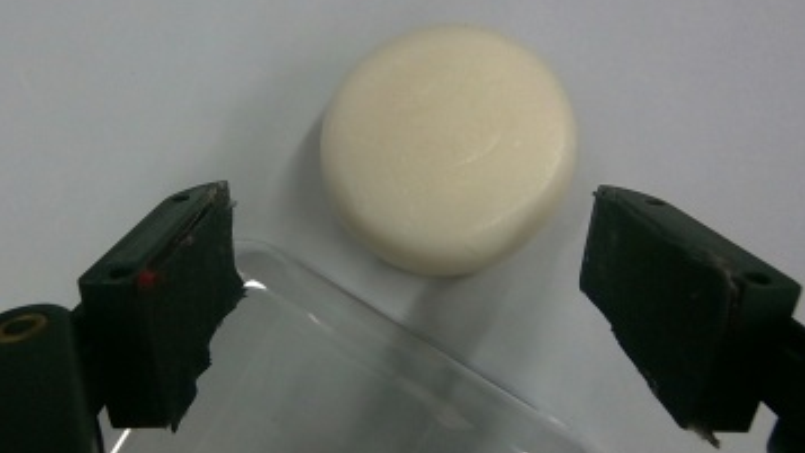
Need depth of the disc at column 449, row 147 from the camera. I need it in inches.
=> ~5 inches
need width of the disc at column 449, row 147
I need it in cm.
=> ~7 centimetres
